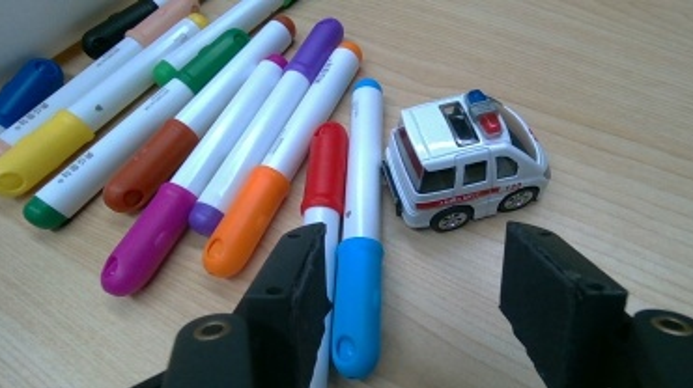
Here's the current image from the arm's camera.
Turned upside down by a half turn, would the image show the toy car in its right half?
no
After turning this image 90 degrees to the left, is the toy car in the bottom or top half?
top
